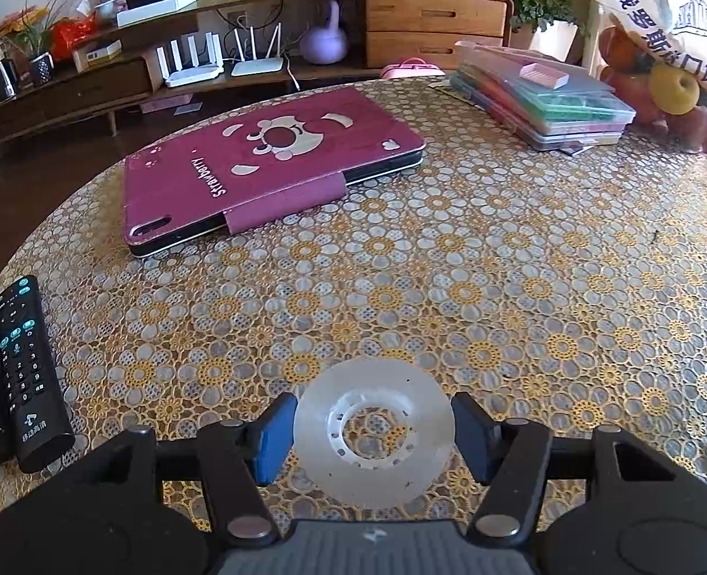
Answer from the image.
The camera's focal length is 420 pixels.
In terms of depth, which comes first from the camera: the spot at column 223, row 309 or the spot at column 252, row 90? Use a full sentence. Between the spot at column 252, row 90 and the spot at column 223, row 309, the nearer to the camera turns out to be the spot at column 223, row 309.
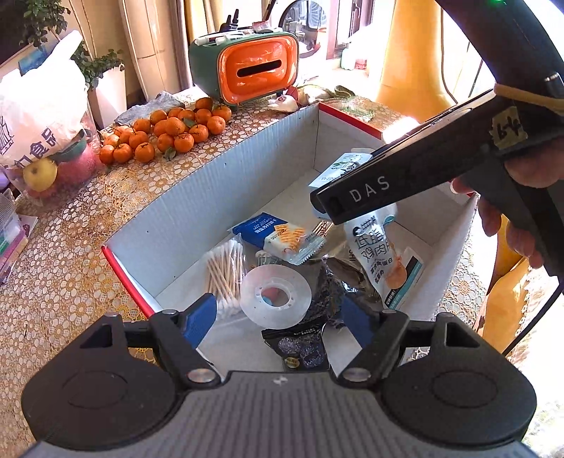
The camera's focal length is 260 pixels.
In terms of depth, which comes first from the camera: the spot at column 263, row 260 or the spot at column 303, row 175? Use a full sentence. Between the spot at column 303, row 175 and the spot at column 263, row 260, the nearer to the camera turns out to be the spot at column 263, row 260.
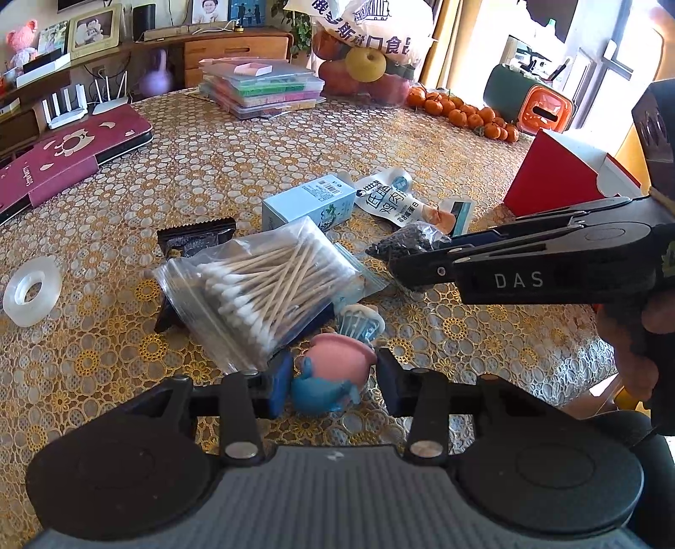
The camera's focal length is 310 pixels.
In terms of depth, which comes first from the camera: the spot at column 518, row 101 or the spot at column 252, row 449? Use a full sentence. Between the spot at column 252, row 449 and the spot at column 518, row 101, the nearer to the camera turns out to be the spot at column 252, row 449.
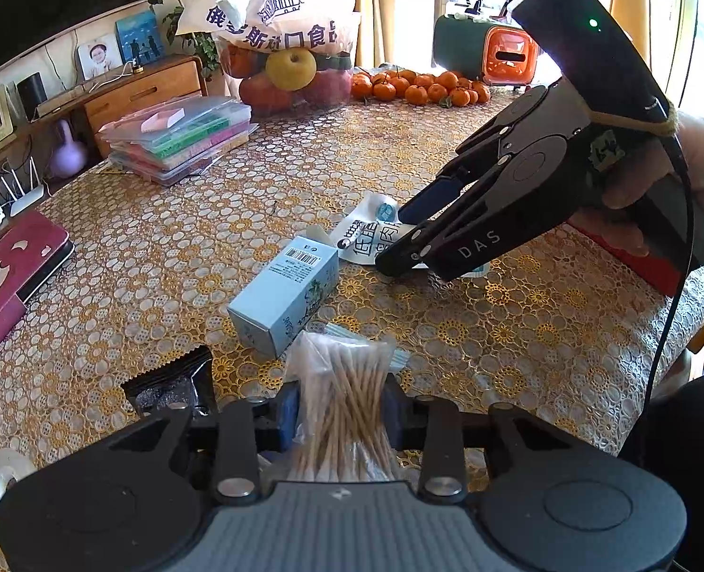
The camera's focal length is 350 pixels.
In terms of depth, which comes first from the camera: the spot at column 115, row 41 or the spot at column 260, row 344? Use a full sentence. Between the spot at column 260, row 344 and the spot at column 115, row 41, the nearer to the camera turns out to be the spot at column 260, row 344.
